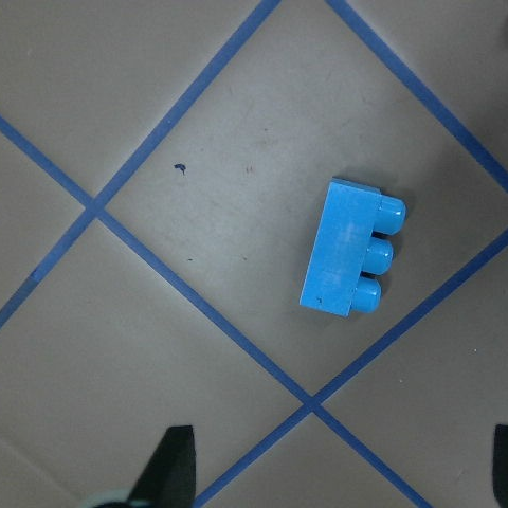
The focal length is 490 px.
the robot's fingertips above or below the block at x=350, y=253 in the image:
Below.
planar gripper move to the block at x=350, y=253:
Right by 2 centimeters; up by 4 centimeters.
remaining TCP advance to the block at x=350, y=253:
20 centimeters.
